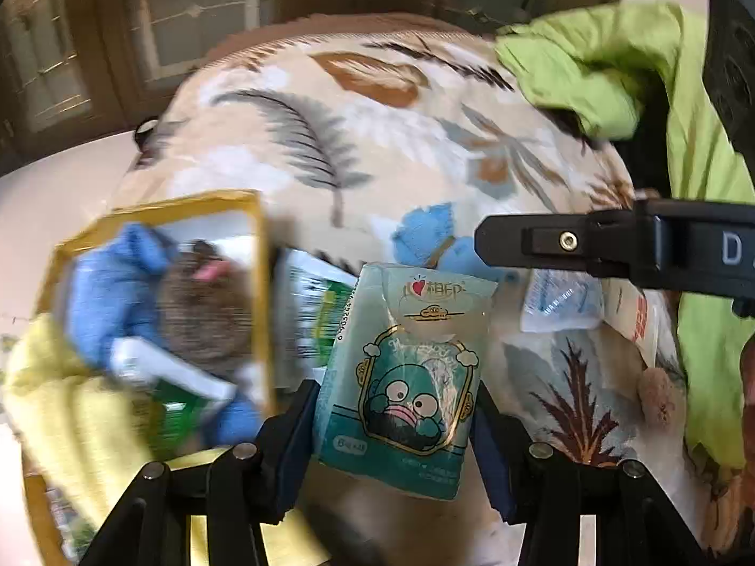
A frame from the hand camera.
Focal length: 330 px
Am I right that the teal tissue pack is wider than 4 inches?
no

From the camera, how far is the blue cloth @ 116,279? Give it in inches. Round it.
approx. 5 inches

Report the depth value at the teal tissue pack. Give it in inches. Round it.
approx. 4 inches

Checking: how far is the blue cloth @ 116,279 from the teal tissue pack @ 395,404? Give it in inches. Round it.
approx. 6 inches

